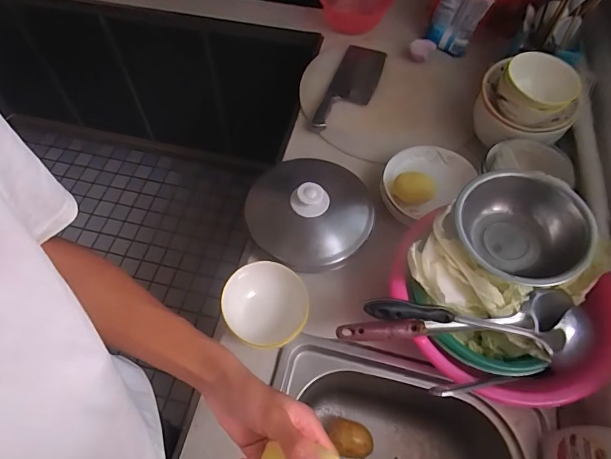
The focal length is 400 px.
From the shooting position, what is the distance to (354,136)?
0.854 metres

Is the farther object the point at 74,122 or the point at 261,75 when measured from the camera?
the point at 74,122

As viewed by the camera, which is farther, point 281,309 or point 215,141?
point 215,141

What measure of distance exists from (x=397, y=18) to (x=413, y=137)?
14.25 inches

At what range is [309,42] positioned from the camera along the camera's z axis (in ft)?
3.576

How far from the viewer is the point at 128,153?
175.5cm

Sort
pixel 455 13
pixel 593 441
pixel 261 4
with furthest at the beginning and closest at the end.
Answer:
pixel 261 4 → pixel 455 13 → pixel 593 441

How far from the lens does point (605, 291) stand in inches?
23.37

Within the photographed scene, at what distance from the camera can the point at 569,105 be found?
0.746 metres

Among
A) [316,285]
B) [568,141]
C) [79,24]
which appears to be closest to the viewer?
[316,285]

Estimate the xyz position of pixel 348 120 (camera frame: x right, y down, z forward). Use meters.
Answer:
(0.093, -0.241, 0.894)

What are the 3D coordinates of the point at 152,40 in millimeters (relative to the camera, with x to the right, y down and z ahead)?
(-497, -610, 1270)

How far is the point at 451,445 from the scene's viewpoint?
74.9cm

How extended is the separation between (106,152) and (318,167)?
1.367 m

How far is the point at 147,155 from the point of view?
1.749m

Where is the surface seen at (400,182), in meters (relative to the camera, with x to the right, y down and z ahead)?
(0.171, -0.085, 0.744)

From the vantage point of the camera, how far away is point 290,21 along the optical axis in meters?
1.074

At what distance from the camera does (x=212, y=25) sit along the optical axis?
1.113 m

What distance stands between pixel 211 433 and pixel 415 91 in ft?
2.719

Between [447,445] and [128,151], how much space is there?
1.628 metres

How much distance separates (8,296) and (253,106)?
1.297 metres

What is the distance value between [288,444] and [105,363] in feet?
0.615

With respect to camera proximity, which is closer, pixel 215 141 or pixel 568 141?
pixel 568 141
